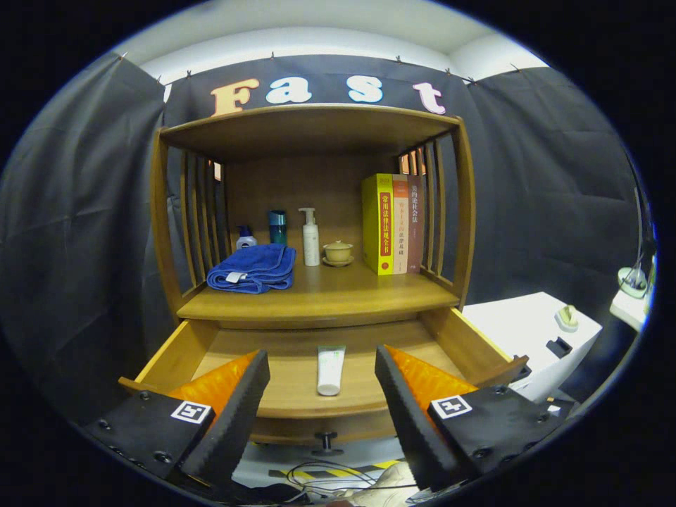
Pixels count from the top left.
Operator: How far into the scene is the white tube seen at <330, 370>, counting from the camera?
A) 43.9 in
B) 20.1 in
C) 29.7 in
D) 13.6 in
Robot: D) 13.6 in
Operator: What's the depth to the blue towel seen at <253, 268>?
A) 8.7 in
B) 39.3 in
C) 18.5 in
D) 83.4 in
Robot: C) 18.5 in
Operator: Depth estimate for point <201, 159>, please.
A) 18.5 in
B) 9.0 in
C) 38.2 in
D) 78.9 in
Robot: A) 18.5 in
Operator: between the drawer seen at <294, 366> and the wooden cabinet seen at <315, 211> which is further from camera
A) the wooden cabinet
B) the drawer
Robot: A) the wooden cabinet
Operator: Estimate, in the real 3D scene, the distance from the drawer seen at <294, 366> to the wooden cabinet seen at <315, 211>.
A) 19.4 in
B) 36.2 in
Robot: A) 19.4 in
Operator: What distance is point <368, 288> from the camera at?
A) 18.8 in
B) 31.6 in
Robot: A) 18.8 in
